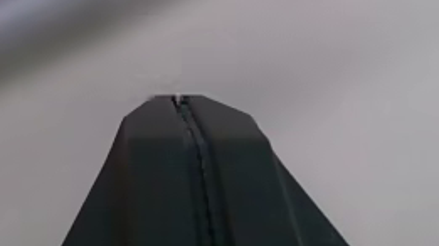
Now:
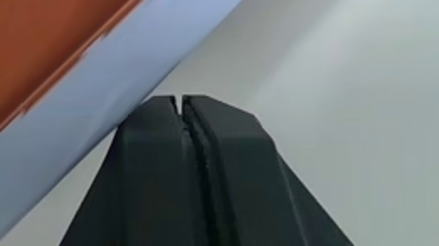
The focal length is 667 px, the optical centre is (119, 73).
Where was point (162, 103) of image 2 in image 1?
on the gripper
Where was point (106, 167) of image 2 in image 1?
on the gripper
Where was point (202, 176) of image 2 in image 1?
on the gripper
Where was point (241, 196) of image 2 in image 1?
on the gripper
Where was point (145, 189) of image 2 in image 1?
on the gripper
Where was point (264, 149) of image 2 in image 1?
on the gripper
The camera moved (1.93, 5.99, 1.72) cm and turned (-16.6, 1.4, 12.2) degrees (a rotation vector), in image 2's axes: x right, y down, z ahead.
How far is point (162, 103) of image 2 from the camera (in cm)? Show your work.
Same point in image 1: it moves with the camera, so can't triangulate
Depth by eye ≈ 9.5 cm
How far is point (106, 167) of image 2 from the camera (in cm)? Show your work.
Same point in image 1: it moves with the camera, so can't triangulate
Depth by eye ≈ 8.2 cm
